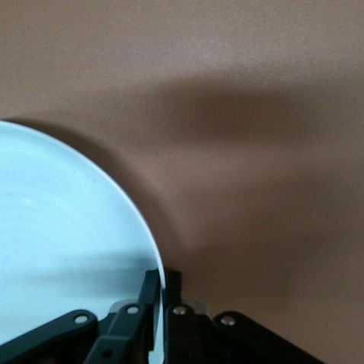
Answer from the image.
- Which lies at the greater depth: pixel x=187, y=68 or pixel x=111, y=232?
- pixel x=111, y=232
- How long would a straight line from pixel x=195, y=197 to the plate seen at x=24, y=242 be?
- 9.9cm
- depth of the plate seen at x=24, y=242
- 16.2cm
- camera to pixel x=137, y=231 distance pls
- 15.1cm
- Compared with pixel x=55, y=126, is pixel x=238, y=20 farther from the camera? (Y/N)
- N
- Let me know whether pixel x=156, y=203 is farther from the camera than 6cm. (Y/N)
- Y
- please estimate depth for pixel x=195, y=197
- 14.3cm
